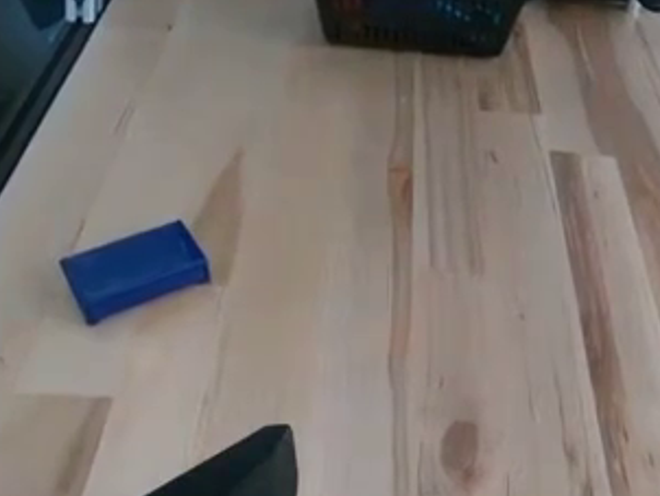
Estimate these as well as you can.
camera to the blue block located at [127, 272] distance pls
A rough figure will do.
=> It's roughly 34 cm from the lens.
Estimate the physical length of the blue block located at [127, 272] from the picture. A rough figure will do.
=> Estimated 6 cm.
